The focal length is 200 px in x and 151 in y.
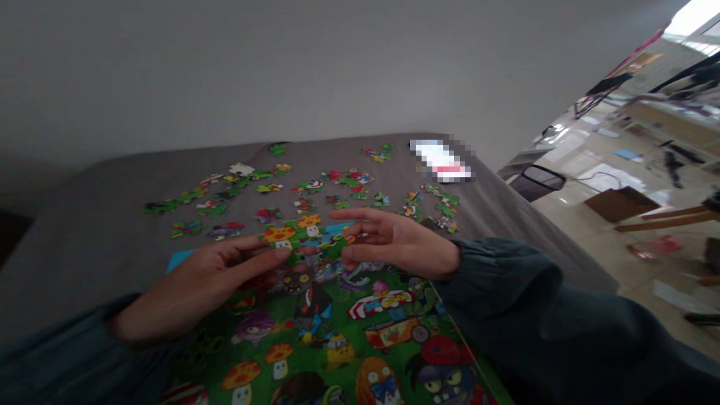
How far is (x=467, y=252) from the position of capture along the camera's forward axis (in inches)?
7.20

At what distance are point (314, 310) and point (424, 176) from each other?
32.4 centimetres

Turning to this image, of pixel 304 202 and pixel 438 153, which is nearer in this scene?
pixel 304 202

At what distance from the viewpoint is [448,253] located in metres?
0.183

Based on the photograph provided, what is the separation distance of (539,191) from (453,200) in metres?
1.179

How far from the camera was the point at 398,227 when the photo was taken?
20.2 cm

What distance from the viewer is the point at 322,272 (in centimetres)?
25.3

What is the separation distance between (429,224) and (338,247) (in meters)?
0.174

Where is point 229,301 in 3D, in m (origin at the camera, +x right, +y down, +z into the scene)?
(-0.136, 0.139, 0.228)

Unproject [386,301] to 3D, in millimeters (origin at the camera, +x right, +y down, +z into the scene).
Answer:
(31, 152, 238)

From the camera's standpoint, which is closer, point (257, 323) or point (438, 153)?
point (257, 323)

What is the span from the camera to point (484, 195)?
366 millimetres

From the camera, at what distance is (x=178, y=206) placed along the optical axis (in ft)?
0.985

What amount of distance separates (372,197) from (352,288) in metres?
0.179

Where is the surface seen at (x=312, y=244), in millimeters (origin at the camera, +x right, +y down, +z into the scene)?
(-49, 57, 216)

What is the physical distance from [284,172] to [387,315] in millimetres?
315

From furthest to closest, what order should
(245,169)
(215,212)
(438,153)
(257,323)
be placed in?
(438,153)
(245,169)
(215,212)
(257,323)

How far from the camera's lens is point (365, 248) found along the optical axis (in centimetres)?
19.0

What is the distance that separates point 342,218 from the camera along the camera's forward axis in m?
0.231

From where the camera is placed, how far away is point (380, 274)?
0.843 feet

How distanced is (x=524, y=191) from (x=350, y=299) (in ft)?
4.629

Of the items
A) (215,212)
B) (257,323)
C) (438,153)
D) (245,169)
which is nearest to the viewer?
(257,323)
